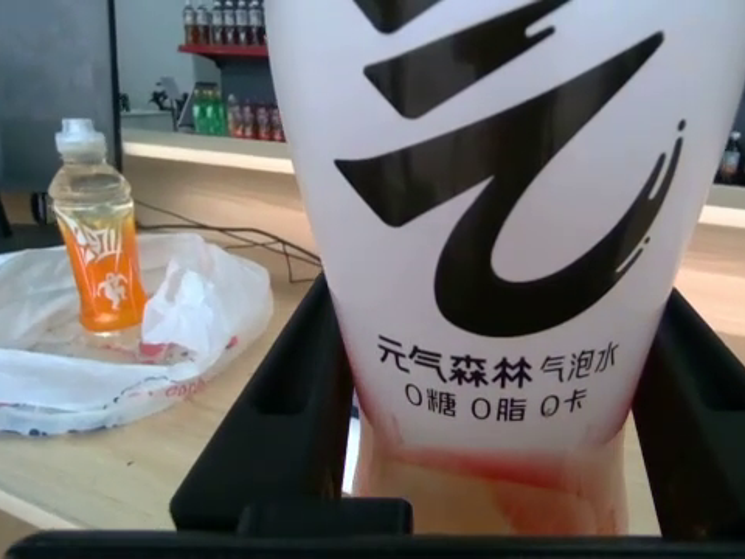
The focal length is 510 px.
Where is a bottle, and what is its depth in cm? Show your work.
Pixel: (90, 188)
Endpoints: (72, 119), (124, 333)
Size in the image = √((124 - 72)² + (333 - 119)²) = 220 px
Actual size ≈ 21.8 cm
Distance = focal length · actual size / size in the image = 510 · 21.8 / 220 = 50.5 cm
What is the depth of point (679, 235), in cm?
7.3
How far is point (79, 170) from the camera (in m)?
0.48
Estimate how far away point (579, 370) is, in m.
0.08
